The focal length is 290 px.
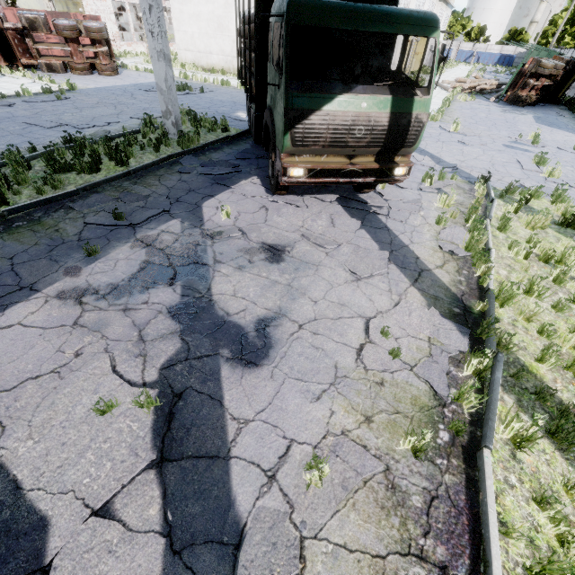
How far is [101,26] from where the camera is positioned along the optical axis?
18.6 meters

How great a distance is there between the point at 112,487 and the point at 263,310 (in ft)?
8.76

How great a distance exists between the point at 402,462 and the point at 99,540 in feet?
9.30

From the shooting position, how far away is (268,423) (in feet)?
10.5

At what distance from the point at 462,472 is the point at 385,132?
5587 millimetres

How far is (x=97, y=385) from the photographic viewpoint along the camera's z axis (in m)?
3.36

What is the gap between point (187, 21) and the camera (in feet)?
79.1

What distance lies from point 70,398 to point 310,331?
3.02 m

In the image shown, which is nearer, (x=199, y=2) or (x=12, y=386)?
(x=12, y=386)

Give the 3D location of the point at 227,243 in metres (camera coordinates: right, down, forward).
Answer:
(-1.21, -0.90, 5.81)

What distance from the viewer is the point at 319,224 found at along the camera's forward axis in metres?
6.55

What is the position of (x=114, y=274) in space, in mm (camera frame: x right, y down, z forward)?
(-2940, -221, 4887)

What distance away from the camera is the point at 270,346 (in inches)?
157

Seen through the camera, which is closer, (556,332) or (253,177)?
(556,332)

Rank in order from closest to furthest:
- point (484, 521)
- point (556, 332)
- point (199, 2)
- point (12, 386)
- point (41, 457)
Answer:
point (484, 521)
point (41, 457)
point (12, 386)
point (556, 332)
point (199, 2)

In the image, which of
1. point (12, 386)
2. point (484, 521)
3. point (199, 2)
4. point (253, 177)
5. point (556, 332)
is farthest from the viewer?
point (199, 2)

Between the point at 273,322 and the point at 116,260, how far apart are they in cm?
316

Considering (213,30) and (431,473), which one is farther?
(213,30)

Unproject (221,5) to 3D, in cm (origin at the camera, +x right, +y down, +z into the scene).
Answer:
(-511, -2180, 2225)

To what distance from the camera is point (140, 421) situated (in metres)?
3.05

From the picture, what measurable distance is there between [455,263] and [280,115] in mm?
4484

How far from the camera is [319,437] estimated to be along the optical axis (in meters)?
3.14

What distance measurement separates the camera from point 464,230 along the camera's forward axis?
6609mm
